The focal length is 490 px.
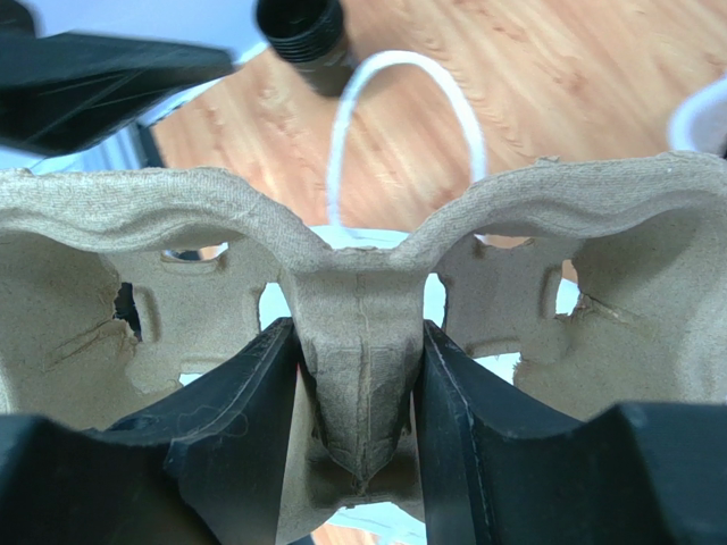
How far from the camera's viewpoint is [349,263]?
4.14 inches

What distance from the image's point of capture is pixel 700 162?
4.23 inches

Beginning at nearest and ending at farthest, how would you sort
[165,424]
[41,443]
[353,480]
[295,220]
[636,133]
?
1. [41,443]
2. [165,424]
3. [295,220]
4. [353,480]
5. [636,133]

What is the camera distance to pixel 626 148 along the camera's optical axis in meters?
0.48

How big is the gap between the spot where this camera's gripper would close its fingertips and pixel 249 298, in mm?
35

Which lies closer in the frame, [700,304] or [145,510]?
[145,510]

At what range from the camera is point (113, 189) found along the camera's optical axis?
98mm

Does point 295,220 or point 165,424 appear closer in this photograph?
point 165,424

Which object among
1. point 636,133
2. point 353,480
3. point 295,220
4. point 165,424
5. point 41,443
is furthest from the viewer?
point 636,133

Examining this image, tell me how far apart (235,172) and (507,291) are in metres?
0.52

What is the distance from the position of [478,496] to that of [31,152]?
0.20m

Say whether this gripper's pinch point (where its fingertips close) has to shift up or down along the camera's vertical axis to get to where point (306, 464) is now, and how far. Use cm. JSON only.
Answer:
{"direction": "down", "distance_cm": 3.4}

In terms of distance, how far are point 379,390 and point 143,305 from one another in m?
0.09

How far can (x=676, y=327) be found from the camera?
0.445 ft

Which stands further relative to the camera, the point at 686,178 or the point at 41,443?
the point at 686,178

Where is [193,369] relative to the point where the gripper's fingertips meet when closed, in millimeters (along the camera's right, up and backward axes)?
(-54, -17, -16)

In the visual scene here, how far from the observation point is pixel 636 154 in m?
0.48

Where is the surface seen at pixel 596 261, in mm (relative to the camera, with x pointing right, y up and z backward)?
(76, 4, -160)

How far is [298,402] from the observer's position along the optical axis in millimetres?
128

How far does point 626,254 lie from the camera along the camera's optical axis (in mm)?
148

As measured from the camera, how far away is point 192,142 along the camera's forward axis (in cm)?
64.5

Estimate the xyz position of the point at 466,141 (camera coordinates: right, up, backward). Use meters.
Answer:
(0.112, 0.143, -0.534)

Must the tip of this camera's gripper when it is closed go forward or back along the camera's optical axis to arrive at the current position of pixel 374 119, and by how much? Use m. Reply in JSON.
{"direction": "forward", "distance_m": 0.424}

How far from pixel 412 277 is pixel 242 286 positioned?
7.1 centimetres

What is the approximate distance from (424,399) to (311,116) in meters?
0.55

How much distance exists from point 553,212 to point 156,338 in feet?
0.42

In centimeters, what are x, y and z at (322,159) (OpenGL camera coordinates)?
(-5.0, 13.4, -58.1)
